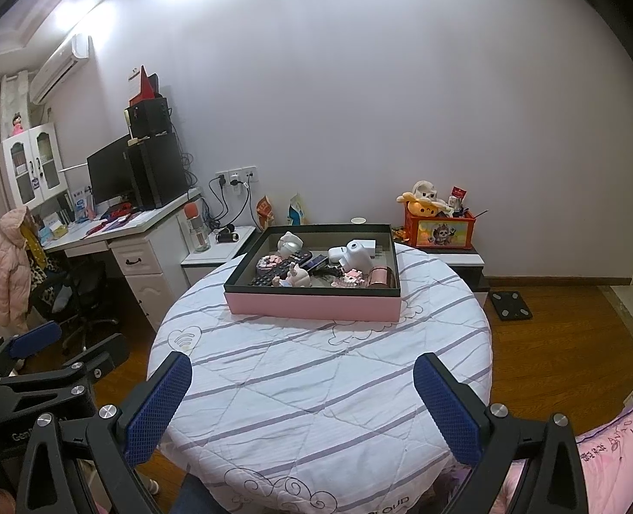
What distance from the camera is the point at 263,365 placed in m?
0.333

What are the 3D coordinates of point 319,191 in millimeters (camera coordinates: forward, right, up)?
(1366, 17, 342)

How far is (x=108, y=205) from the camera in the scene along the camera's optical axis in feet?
4.880

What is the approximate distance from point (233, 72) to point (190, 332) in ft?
4.256

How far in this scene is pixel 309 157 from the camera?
1285 mm

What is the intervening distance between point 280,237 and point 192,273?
850 millimetres

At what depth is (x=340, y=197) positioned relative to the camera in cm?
136.6

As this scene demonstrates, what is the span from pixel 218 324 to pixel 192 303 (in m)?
0.094

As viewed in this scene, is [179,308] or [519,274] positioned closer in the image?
[179,308]

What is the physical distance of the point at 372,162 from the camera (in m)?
1.254

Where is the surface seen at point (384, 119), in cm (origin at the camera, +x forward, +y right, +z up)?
(113.8, 33.3, 66.8)

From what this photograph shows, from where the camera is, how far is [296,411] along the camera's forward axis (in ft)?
0.875

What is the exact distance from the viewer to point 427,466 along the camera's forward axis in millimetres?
193

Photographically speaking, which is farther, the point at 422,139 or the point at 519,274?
the point at 519,274

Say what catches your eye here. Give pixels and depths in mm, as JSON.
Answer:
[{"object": "pink metallic cylinder", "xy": [381, 277], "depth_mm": 408}, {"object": "white desk", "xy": [133, 230], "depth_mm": 975}, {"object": "orange toy box", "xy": [440, 230], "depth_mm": 1121}, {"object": "black remote", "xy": [280, 269], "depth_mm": 483}, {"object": "shallow pink box", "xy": [312, 308], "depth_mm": 396}, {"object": "striped white cloth", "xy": [319, 394], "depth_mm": 285}]

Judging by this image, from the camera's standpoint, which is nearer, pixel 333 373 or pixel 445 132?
pixel 333 373

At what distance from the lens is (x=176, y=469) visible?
691 millimetres

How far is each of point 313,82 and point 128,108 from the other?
3.047ft
